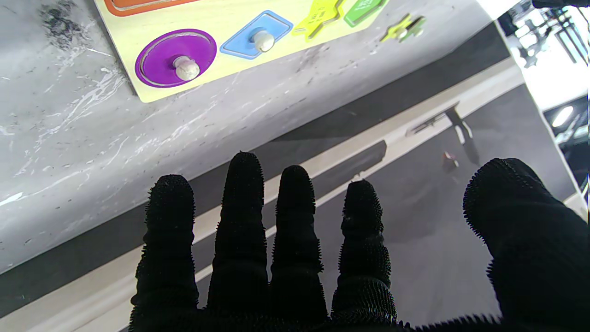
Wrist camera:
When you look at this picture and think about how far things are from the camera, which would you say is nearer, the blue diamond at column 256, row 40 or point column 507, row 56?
blue diamond at column 256, row 40
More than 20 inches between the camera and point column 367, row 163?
Yes.
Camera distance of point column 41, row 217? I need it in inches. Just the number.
10.2
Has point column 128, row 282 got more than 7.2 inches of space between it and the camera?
Yes.
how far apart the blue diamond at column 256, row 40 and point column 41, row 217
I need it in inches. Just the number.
11.4
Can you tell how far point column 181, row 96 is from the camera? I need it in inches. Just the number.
7.8
